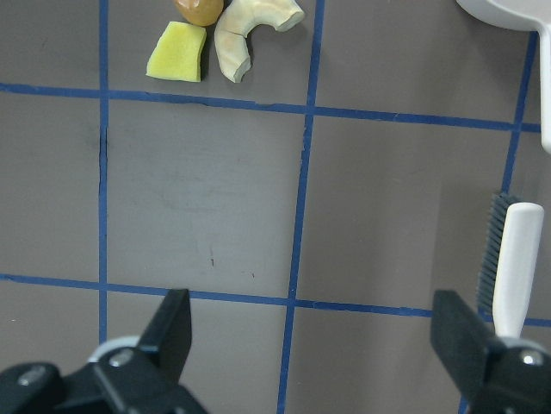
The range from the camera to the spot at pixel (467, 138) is eighteen inches.
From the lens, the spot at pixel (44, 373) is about four inches away.
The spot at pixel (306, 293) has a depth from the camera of nineteen inches.
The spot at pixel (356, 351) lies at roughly nineteen inches from the camera.
